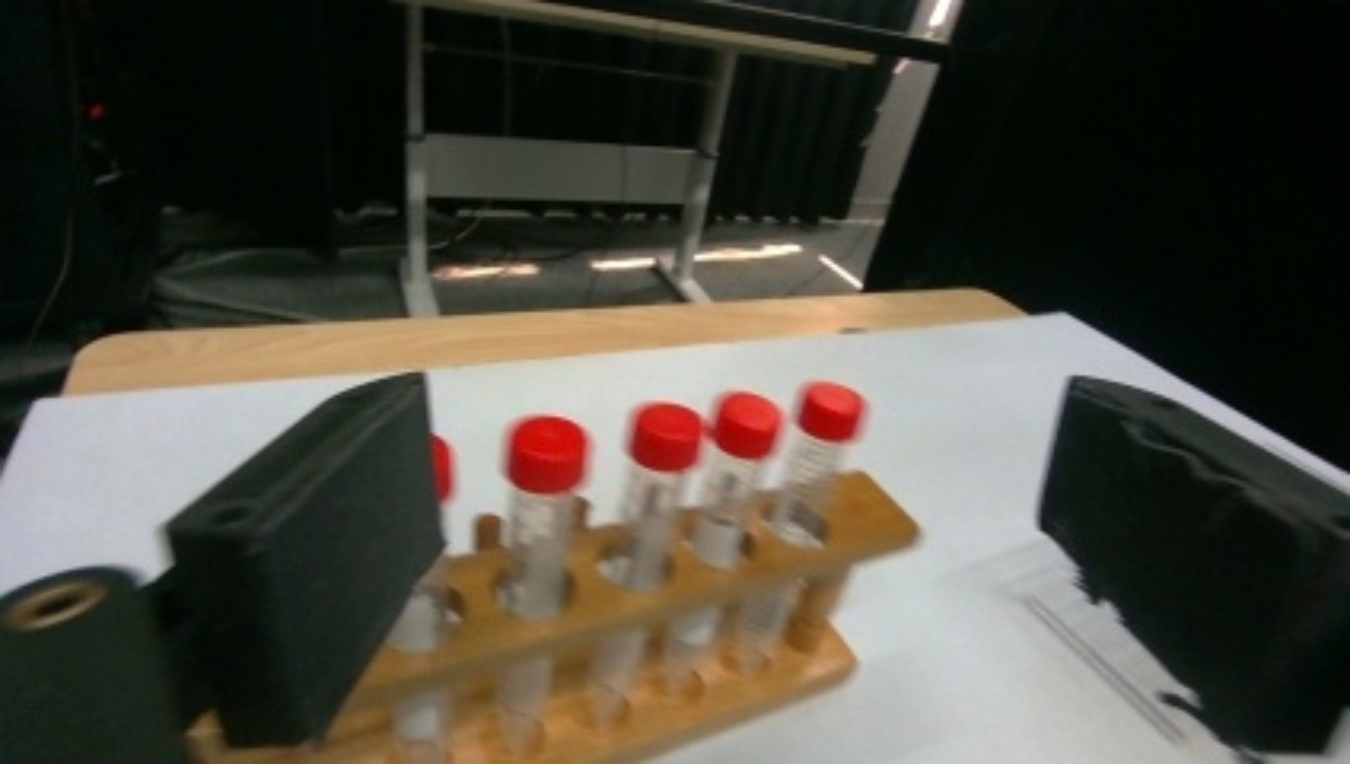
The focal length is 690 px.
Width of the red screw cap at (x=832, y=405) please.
18 mm
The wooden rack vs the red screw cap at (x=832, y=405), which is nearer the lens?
the wooden rack
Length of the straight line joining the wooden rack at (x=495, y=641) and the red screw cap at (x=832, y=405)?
116 mm
